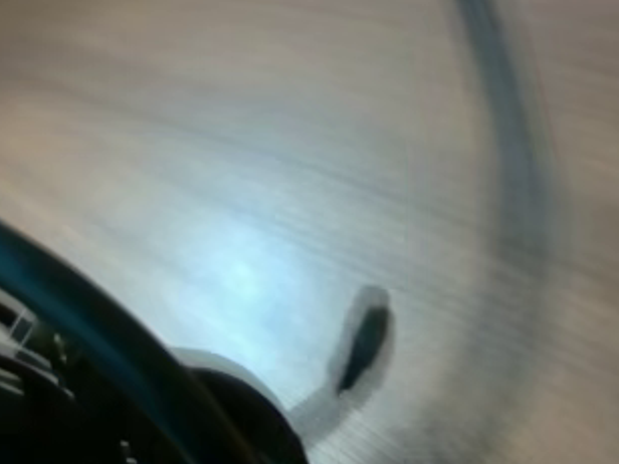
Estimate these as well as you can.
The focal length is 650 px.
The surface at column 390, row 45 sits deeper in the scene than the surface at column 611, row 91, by 0.076 m.
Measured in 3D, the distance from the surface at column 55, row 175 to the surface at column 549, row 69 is 0.363 m.
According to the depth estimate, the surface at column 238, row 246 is 0.413 m from the camera.
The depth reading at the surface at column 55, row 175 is 0.504 m.
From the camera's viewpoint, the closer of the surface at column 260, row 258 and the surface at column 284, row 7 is the surface at column 260, row 258.
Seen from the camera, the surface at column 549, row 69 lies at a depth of 0.414 m.
